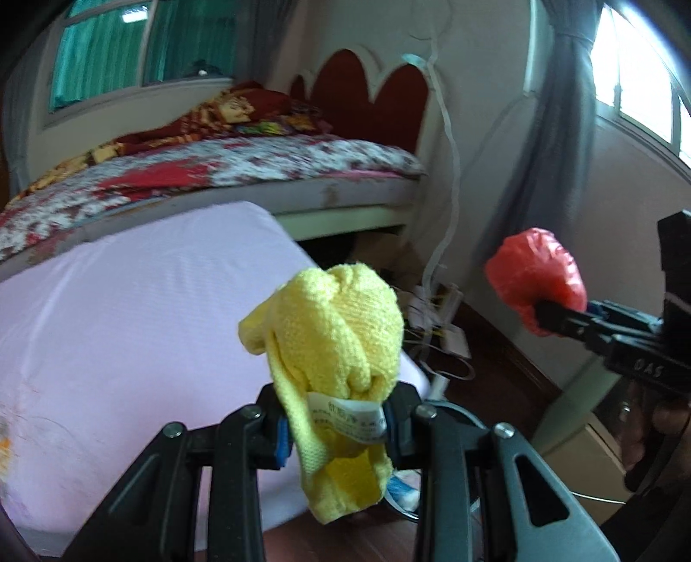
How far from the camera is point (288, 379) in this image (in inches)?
3.41

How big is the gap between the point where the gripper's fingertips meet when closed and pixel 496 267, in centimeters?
12.0

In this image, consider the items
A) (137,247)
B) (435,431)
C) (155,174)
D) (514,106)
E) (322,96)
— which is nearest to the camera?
(435,431)

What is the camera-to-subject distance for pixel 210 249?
393 millimetres

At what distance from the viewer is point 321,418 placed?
84mm

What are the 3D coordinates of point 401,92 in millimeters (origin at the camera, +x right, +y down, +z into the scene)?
(276, -874, 869)

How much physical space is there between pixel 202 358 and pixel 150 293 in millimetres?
150

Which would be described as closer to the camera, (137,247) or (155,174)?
(137,247)

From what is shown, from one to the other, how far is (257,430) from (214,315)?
0.794ft

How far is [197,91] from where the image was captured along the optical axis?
1.282m

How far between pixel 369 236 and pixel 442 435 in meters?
1.058

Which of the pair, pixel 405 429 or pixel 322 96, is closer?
pixel 405 429

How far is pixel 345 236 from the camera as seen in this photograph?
1111mm

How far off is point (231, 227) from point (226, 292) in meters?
0.195

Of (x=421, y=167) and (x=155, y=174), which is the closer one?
(x=155, y=174)

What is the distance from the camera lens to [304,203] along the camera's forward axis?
737 mm

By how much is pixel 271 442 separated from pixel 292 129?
1.496 metres

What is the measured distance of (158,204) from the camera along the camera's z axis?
487mm

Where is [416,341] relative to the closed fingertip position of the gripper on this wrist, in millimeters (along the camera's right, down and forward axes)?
(281, 130, 768)

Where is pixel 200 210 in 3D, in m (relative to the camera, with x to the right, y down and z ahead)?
(-0.306, -0.188, 0.512)

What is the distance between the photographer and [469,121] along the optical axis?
2.444 ft

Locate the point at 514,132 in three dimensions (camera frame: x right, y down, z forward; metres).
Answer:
(0.602, -0.556, 0.622)

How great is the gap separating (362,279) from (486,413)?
0.852 metres

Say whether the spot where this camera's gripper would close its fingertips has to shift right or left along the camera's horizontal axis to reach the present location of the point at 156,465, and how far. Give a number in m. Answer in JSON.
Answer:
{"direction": "left", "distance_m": 0.051}

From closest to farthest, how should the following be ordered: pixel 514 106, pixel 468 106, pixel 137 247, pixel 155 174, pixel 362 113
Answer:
1. pixel 137 247
2. pixel 155 174
3. pixel 514 106
4. pixel 468 106
5. pixel 362 113

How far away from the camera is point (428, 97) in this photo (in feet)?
2.579

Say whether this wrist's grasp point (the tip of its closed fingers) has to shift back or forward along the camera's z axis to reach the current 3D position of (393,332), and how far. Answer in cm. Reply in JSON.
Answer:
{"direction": "back", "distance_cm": 4.1}
